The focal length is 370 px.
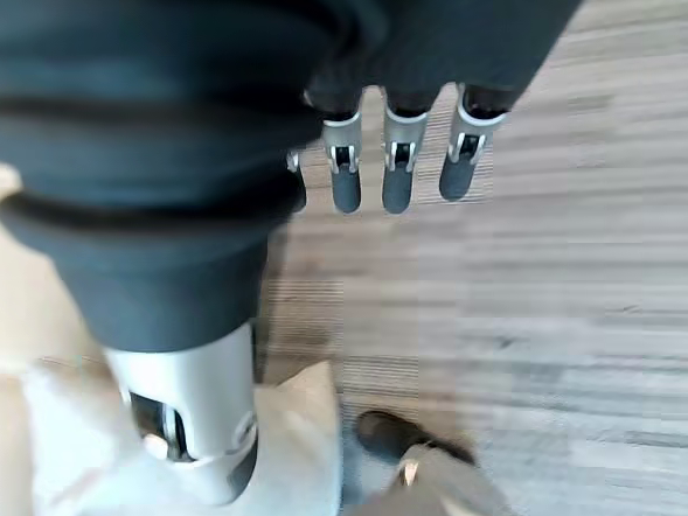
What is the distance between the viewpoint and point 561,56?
715 mm

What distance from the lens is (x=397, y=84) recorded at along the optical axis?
2.96 inches

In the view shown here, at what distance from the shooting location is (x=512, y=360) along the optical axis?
0.56 m

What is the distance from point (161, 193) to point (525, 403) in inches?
23.97

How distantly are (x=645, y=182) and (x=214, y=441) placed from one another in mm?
726

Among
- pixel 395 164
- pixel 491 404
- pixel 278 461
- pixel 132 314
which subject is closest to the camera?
pixel 132 314

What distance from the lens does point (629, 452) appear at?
1.594ft

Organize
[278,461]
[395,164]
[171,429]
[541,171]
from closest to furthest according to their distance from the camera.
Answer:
[171,429] < [395,164] < [278,461] < [541,171]

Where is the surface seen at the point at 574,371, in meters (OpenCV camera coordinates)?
(0.329, 0.164, 0.535)

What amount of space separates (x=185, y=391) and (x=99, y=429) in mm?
291

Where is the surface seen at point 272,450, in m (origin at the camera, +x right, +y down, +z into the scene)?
(-0.081, 0.220, 0.405)

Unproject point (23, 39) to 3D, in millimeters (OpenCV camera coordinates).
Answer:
(-35, -24, 39)

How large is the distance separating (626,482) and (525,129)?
562 mm

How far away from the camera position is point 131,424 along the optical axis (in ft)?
0.99

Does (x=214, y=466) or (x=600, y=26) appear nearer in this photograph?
(x=214, y=466)

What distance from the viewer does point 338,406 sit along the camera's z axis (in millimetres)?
596

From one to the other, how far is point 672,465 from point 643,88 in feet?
1.91

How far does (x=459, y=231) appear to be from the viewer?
2.139 ft

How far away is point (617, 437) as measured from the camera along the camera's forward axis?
1.625 feet

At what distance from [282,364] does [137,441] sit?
0.36 metres

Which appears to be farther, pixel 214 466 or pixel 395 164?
pixel 395 164

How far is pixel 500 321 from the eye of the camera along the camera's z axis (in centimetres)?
58.5

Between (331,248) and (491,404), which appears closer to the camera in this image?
(491,404)
